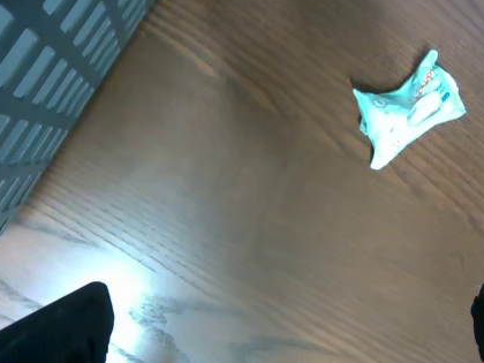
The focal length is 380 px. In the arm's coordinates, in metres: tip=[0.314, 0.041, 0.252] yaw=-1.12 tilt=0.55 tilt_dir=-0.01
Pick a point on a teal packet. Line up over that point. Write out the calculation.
Teal packet: pixel (403, 112)
Going straight down, the gripper lands at: (213, 216)
Error right in the image ≈ 0.176 m
Error up in the image ≈ 0.102 m
Image right, in the arm's axes = (cos(yaw), sin(yaw)) = (cos(-1.12), sin(-1.12)) = (0.436, -0.900)
Image up, in the arm's axes = (-sin(yaw), cos(yaw)) = (0.900, 0.436)
Move = error right × image right + error up × image up = 0.176 × (0.436, -0.900) + 0.102 × (0.900, 0.436) = (0.169, -0.114) m
Goal = tip + move = (0.314, 0.041) + (0.169, -0.114) = (0.483, -0.073) m
Distance to move = √(0.169² + (-0.114)²) = 0.204 m
Lined up to begin with (within 0.02 m)? 0.204 ≥ 0.02, so no
